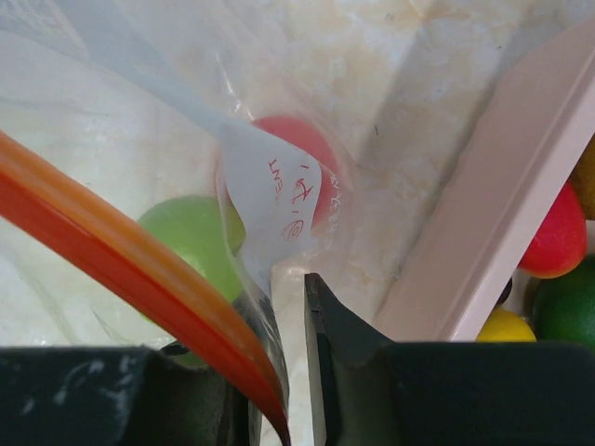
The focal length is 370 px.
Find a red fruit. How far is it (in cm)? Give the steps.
Pixel: (556, 250)
Edge pixels: (541, 277), (581, 208)
Size in pixels = √((581 − 541)² + (277 − 208)²) = 80 px
Real size ≈ 5.5 cm
Depth = focal length × real size ÷ size in pixels = 370 × 5.5 ÷ 80 = 25.4 cm
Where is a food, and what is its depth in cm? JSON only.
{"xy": [187, 223], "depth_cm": 19.3}
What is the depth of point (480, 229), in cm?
17.7
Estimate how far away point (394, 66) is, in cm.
27.5
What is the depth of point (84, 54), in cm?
26.7
